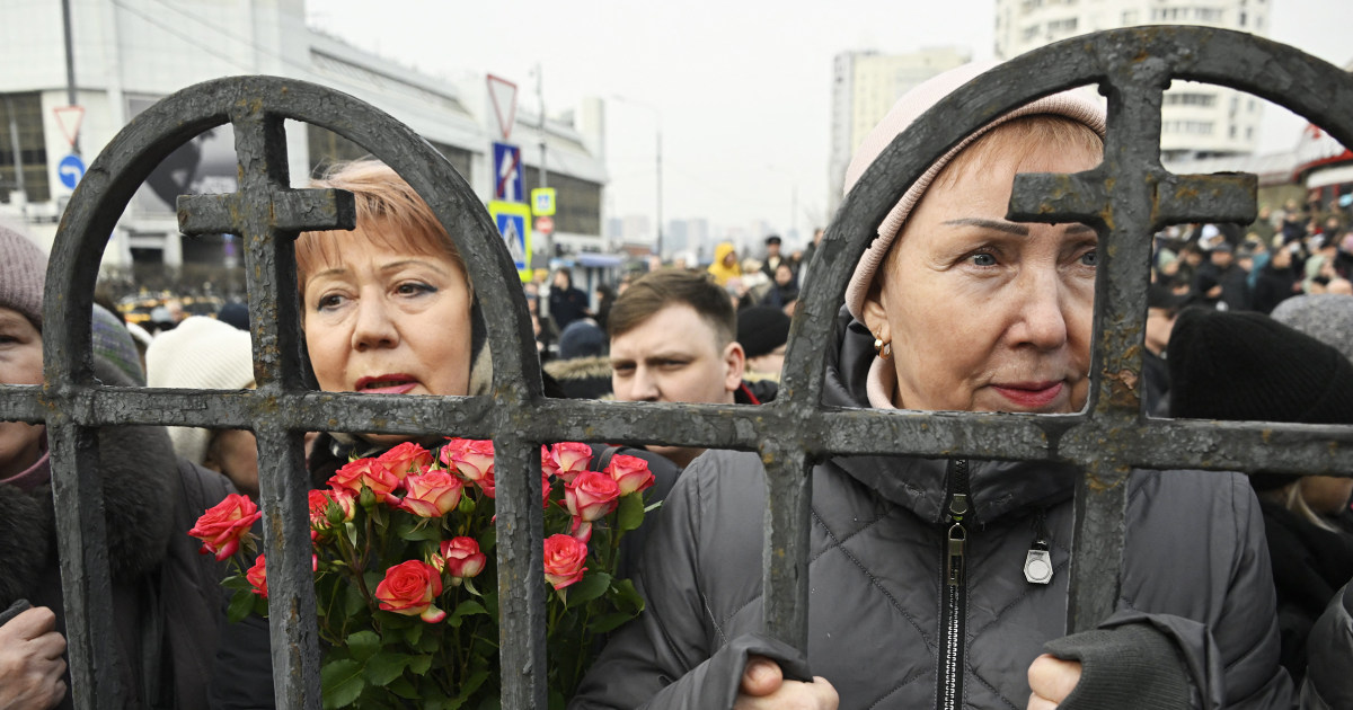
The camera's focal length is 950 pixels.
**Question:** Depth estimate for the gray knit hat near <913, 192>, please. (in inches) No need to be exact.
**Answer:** 24 in

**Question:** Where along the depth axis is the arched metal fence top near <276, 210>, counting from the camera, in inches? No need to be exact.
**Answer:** 19 in

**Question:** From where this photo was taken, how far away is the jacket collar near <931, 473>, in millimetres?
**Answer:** 611 mm

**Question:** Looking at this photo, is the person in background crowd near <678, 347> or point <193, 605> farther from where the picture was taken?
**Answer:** the person in background crowd near <678, 347>

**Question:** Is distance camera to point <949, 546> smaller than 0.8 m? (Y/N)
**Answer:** Y

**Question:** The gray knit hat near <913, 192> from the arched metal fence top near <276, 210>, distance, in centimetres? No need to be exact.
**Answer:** 38 cm

